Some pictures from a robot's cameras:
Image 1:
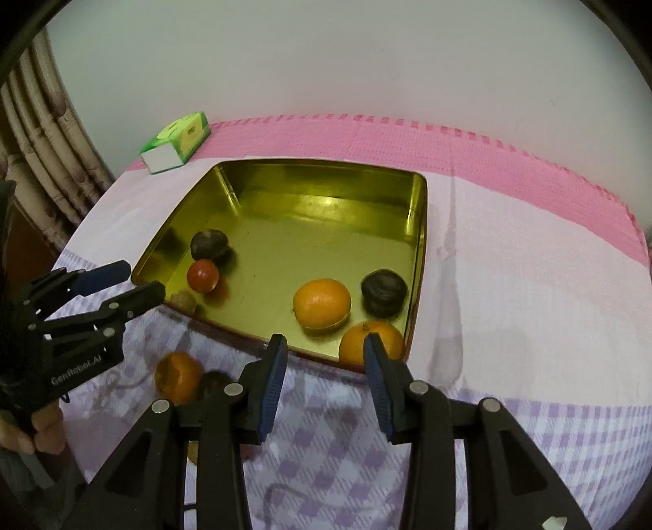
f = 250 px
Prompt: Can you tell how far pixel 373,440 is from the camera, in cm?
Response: 14.1 centimeters.

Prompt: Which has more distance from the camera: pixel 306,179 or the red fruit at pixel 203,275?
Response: Pixel 306,179.

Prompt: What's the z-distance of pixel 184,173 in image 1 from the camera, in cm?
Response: 35.8 centimeters.

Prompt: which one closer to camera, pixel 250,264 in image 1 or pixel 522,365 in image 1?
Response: Pixel 522,365 in image 1.

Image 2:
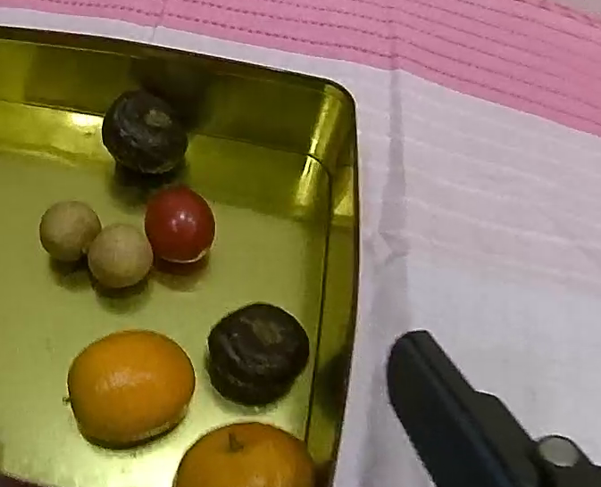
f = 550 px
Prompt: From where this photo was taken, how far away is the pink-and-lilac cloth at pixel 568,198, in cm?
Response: 29.6 centimeters.

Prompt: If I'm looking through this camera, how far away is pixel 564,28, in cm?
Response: 40.3 centimeters.

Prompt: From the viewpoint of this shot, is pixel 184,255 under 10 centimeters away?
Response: No.

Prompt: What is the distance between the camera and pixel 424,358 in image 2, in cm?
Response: 10.4 centimeters.

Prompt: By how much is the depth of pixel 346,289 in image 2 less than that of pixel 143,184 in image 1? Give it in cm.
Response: 18.7 centimeters.

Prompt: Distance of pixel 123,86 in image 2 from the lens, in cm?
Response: 23.7 centimeters.

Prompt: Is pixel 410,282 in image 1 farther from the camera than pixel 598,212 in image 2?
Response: No.

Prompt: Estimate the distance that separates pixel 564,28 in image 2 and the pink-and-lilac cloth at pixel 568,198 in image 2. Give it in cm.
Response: 19.5 centimeters.

